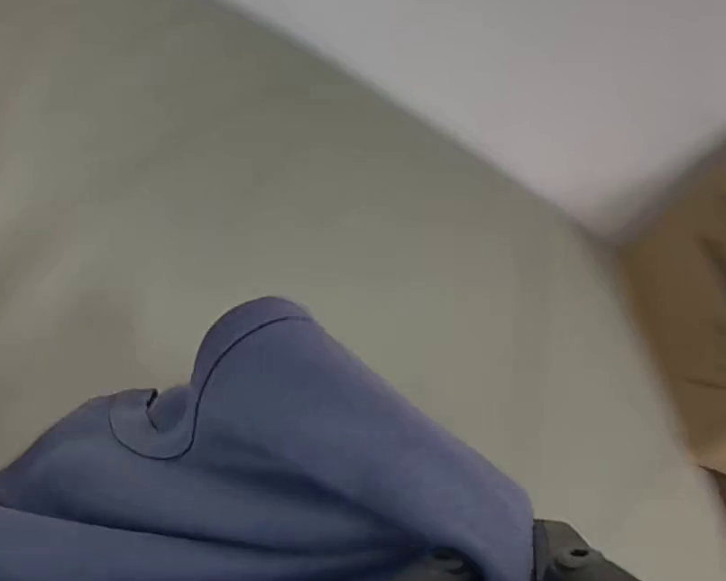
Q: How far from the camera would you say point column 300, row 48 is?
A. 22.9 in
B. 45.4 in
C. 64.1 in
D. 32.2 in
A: D. 32.2 in
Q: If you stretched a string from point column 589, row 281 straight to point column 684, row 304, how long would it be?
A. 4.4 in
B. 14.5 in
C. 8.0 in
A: C. 8.0 in
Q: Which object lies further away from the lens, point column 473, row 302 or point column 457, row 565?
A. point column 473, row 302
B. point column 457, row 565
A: A. point column 473, row 302
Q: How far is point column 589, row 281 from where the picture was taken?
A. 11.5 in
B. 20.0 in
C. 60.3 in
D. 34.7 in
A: D. 34.7 in
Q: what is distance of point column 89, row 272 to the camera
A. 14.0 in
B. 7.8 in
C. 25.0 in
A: A. 14.0 in
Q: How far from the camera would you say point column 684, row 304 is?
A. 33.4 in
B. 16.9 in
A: A. 33.4 in
